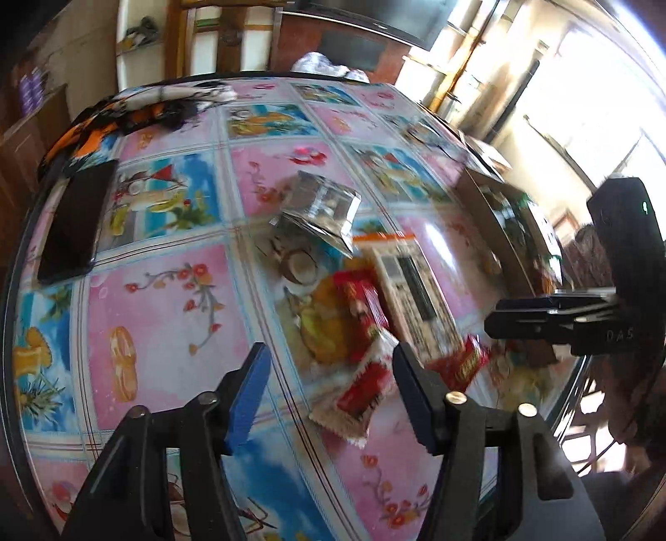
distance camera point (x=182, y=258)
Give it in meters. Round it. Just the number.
0.18
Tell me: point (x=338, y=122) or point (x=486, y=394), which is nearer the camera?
point (x=486, y=394)
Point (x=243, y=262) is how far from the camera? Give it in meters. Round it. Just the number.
0.19
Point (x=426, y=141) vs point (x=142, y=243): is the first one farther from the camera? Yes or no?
Yes
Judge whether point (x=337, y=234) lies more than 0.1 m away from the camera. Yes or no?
Yes
